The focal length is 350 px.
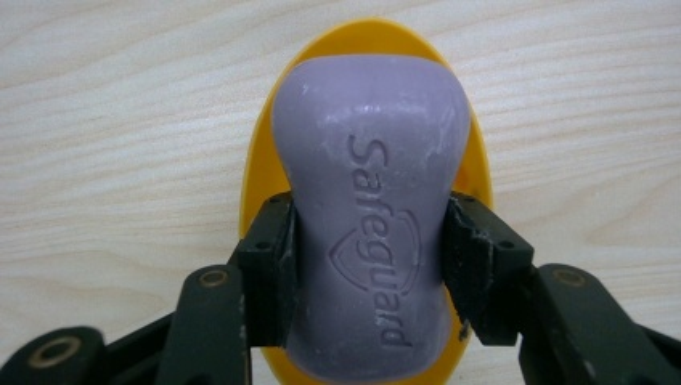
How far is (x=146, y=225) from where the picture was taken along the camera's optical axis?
0.157 metres

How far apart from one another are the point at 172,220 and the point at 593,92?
0.202m

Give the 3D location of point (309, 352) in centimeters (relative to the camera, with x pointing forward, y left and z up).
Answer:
(8.5, 0.8, -3.9)

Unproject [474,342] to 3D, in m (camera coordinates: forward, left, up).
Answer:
(0.165, -0.063, -0.071)

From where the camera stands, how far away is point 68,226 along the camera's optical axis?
15.6cm

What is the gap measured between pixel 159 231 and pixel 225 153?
1.84 inches

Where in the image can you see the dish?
(256, 188)

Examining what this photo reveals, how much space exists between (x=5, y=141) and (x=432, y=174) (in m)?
0.187

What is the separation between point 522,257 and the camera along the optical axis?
2.76 inches

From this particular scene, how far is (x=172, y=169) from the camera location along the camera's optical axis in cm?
15.7

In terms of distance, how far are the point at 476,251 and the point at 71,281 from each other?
17.4 cm

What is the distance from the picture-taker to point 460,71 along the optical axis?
0.518 feet

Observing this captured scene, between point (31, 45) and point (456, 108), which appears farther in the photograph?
point (31, 45)

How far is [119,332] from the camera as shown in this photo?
0.158 metres

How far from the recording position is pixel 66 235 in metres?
0.156

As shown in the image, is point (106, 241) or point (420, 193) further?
point (106, 241)

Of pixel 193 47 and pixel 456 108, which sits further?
pixel 193 47

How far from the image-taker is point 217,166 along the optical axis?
15.7 cm
